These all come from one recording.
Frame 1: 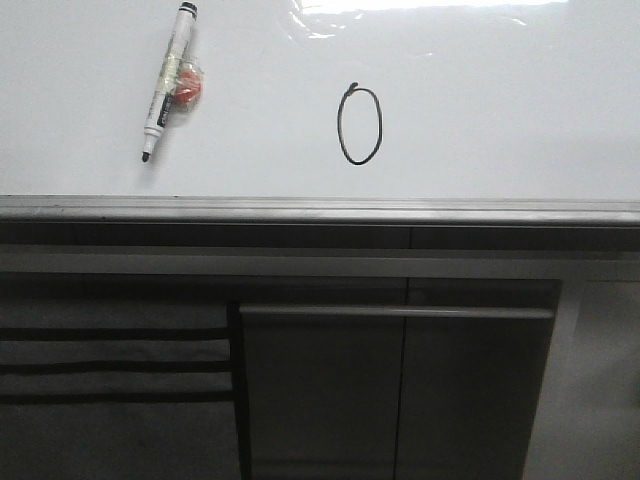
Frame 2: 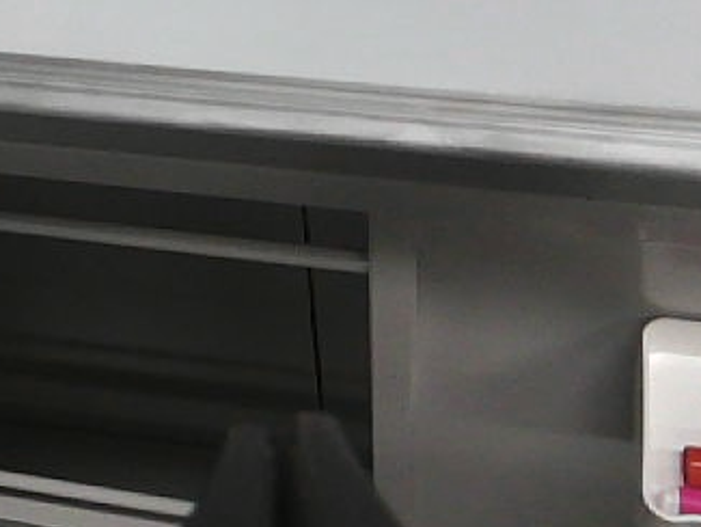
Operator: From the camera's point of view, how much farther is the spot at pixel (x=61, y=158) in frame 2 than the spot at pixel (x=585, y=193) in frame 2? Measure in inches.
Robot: 2.8 inches
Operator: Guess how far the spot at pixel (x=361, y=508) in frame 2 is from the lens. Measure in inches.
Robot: 3.7 inches
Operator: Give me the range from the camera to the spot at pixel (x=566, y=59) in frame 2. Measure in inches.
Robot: 12.4 inches
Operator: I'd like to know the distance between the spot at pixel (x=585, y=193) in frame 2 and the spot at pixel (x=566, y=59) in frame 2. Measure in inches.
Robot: 1.7 inches
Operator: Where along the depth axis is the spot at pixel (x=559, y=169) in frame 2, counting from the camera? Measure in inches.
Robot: 12.8 inches
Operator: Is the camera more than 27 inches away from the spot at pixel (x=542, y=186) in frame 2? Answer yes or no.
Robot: No
